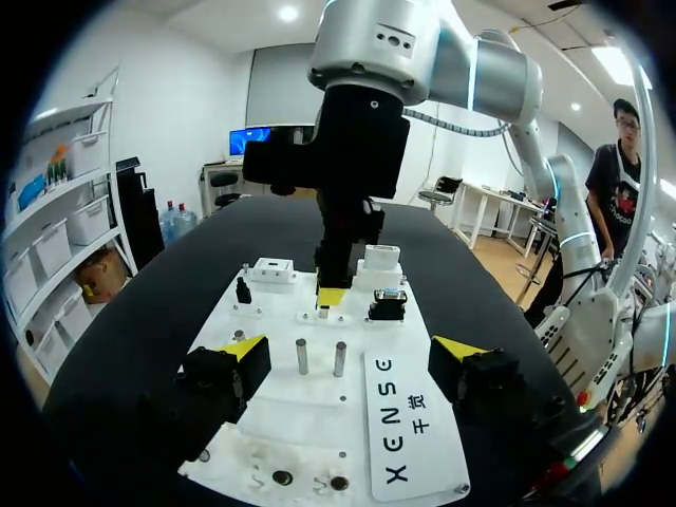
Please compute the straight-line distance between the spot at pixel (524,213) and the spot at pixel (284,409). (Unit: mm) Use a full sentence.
The actual distance between the spot at pixel (524,213) and the spot at pixel (284,409) is close to 4257 mm.
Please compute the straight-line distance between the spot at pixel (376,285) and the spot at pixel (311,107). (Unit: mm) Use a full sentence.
The actual distance between the spot at pixel (376,285) and the spot at pixel (311,107) is close to 3266 mm.
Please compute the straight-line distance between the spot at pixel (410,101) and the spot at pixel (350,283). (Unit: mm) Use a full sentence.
The actual distance between the spot at pixel (410,101) and the spot at pixel (350,283) is close to 158 mm.
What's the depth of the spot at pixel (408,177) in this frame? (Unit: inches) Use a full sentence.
The spot at pixel (408,177) appears at a camera distance of 114.5 in.
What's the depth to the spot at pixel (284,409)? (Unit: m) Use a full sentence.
Measured from the camera, the spot at pixel (284,409) is 0.139 m away.
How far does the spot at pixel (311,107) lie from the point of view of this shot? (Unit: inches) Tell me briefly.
The depth of the spot at pixel (311,107) is 103.8 in.
